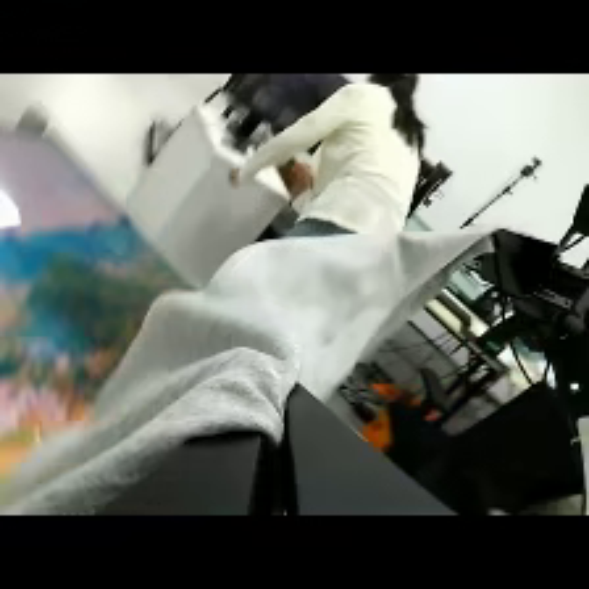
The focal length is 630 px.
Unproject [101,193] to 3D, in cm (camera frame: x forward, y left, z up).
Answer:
(137.1, 37.6, 24.2)

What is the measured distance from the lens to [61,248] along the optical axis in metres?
1.123

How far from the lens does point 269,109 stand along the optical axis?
8.055 ft

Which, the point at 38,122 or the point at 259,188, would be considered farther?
the point at 259,188

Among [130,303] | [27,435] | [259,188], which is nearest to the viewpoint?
[27,435]

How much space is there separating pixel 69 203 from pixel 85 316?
330mm

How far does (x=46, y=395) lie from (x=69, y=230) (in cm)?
43.3

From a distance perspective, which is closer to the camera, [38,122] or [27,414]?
[27,414]

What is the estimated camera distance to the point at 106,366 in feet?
3.178

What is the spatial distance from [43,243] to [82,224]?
141mm

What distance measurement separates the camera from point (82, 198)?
129.6 centimetres

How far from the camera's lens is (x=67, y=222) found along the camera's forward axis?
3.911 ft

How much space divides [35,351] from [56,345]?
3.7 centimetres

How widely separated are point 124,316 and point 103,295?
0.052m

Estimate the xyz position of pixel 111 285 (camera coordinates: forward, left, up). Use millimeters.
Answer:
(1140, 293, 35)

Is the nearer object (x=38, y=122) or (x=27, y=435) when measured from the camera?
(x=27, y=435)

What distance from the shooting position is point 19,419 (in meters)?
0.788

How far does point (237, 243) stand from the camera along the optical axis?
2727mm

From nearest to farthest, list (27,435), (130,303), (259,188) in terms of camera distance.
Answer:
1. (27,435)
2. (130,303)
3. (259,188)

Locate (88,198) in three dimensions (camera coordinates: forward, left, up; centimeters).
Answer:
(131.2, 38.7, 22.0)

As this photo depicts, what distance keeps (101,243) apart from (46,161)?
9.52 inches

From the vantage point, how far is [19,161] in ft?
4.061

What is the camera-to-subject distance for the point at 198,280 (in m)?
2.770
